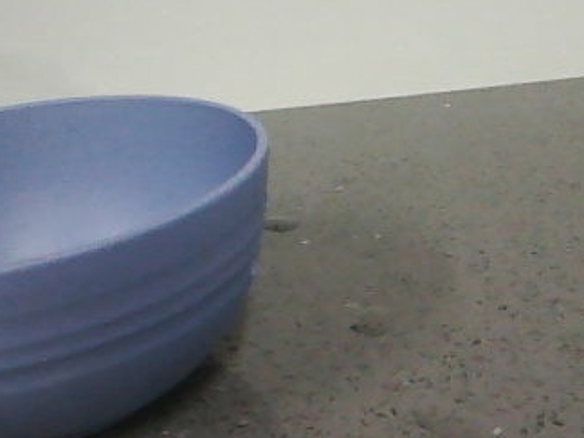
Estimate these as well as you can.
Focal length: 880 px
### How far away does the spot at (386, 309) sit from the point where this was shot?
12.1 in

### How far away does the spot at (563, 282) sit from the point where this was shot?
12.3 in

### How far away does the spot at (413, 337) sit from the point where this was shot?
11.3 in

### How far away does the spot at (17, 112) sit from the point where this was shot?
12.9 in

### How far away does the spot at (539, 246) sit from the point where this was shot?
13.4 in

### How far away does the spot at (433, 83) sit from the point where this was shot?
22.9 in

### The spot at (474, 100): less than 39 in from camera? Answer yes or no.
yes

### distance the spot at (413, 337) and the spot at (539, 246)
3.2 in

